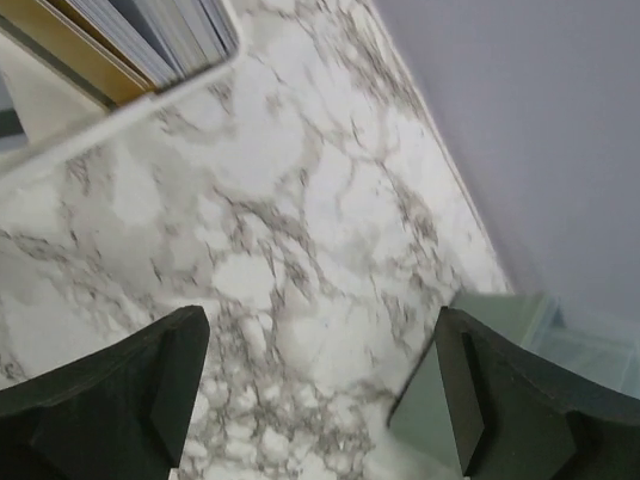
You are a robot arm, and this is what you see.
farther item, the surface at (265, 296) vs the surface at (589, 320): surface at (589, 320)
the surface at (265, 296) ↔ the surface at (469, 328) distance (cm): 26.0
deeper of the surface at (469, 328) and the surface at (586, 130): surface at (586, 130)
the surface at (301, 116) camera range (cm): 37.1
